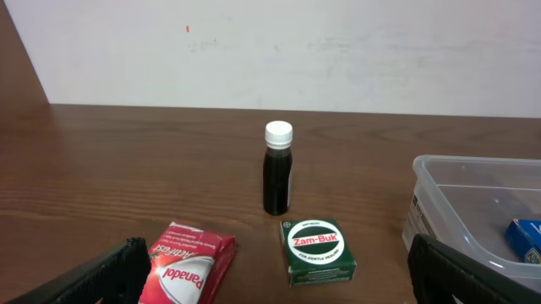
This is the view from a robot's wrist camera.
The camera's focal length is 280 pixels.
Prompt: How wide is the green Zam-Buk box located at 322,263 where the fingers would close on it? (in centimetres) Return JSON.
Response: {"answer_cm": 6.1}

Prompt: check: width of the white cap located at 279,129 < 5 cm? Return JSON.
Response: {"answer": true}

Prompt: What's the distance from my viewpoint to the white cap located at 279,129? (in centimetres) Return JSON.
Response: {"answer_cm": 29.1}

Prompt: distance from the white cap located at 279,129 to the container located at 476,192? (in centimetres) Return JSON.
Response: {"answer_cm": 21.8}

